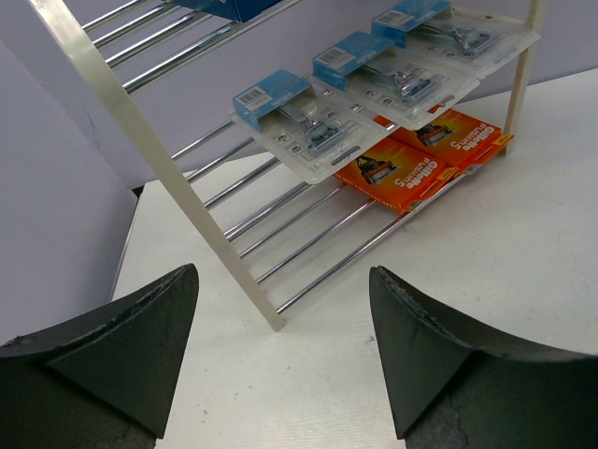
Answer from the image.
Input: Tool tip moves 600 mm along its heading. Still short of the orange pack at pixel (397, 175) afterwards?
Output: nope
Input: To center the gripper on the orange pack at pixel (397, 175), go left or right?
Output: That's right.
